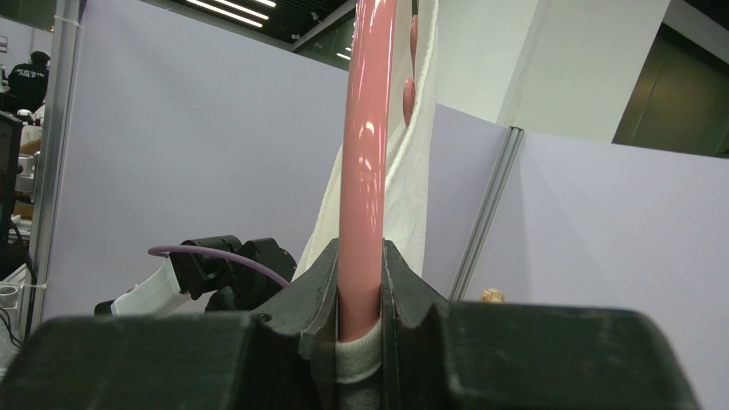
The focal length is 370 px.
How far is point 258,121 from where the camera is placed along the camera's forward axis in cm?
79.3

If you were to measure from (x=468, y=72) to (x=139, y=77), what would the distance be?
160.6 centimetres

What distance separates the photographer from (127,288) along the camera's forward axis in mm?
791

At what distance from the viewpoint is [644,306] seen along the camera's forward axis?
66.7 centimetres

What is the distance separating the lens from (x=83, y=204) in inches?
28.40

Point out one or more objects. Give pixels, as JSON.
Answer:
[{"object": "pink hanger", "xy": [364, 128]}]

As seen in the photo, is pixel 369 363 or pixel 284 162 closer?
pixel 369 363

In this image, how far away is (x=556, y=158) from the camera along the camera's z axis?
89.8 centimetres

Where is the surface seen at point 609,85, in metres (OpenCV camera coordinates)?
(1.196, -0.568, 1.739)

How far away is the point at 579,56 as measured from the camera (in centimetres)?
167.6

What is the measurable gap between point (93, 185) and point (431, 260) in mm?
836

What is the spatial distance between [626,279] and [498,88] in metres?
1.195

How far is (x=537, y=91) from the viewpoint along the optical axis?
5.494 ft

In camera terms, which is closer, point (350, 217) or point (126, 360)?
point (126, 360)

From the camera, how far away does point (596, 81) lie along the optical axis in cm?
172.3

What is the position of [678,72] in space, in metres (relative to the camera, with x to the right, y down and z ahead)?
(2.259, -0.931, 2.581)

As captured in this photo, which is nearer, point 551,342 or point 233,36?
point 551,342

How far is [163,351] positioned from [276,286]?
40.4 cm
